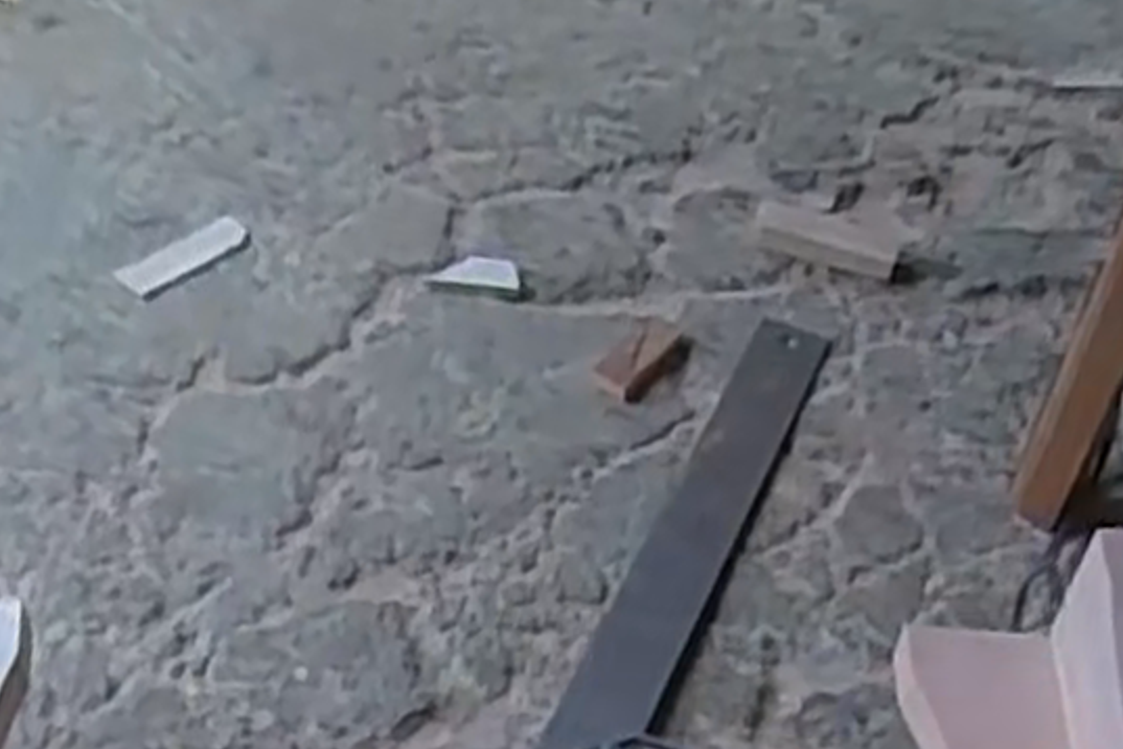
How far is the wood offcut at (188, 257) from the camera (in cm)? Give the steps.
Edges: (124, 287), (245, 225)
Real size ≈ 7.6 cm
Apparent size = sqrt((245 - 124)^2 + (287 - 225)^2) = 136 px
Focal length ≈ 1660 px
Depth = focal length * real size / apparent size = 1660 * 7.6 / 136 = 92.8 cm
